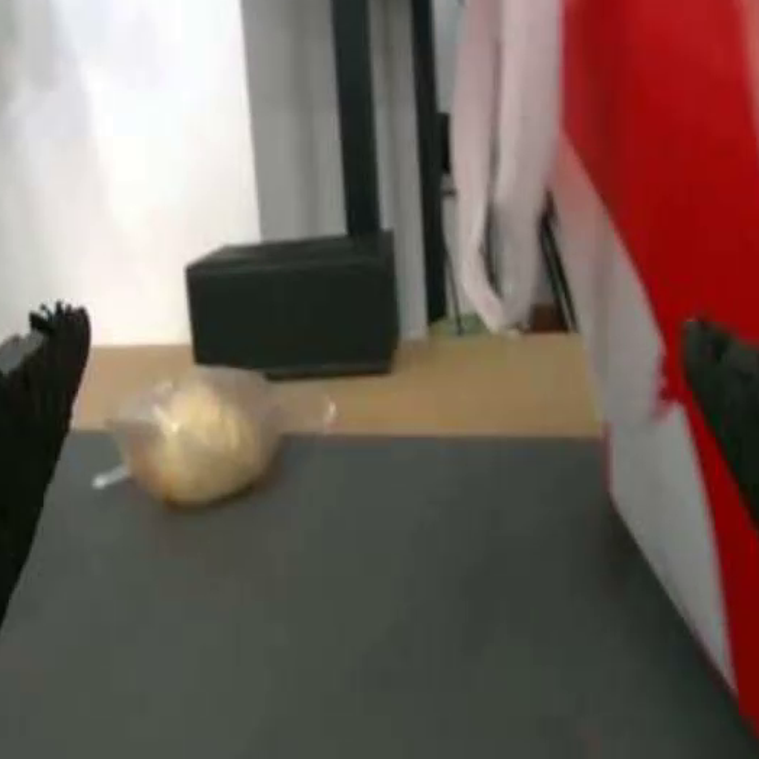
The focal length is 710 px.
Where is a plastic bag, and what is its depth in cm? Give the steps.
Pixel: (199, 436)
Edge pixels: (112, 419), (275, 451)
Size in the image = √((275 − 112)² + (451 − 419)²) = 166 px
Physical size ≈ 11.2 cm
Distance from the camera = focal length × physical size ÷ size in the image = 710 × 11.2 ÷ 166 = 47.9 cm
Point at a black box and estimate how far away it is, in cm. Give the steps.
Pixel: (304, 306)
Edge pixels: (190, 316), (395, 302)
Size in the image = √((395 − 190)² + (316 − 302)²) = 205 px
Physical size ≈ 20.4 cm
Distance from the camera = focal length × physical size ÷ size in the image = 710 × 20.4 ÷ 205 = 70.7 cm
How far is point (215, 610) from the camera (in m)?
0.38
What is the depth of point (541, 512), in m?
0.42
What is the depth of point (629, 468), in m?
0.27
